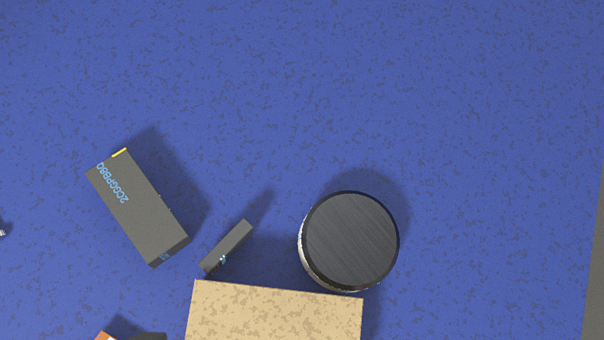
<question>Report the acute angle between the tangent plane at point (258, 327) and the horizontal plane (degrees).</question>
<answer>~0°</answer>
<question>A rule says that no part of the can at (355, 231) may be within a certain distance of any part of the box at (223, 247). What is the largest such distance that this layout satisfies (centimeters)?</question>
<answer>~4.0 centimeters</answer>
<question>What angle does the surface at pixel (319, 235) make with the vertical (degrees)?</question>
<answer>~90°</answer>
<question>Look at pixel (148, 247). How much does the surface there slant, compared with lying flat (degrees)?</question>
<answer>~0°</answer>
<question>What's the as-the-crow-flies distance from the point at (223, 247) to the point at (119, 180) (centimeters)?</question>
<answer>~10.3 centimeters</answer>
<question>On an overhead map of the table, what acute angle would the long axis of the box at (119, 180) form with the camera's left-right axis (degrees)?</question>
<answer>~53°</answer>
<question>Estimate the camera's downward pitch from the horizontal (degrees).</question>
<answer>~73°</answer>
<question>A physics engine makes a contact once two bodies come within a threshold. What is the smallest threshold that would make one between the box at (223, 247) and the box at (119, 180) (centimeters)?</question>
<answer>~2.2 centimeters</answer>
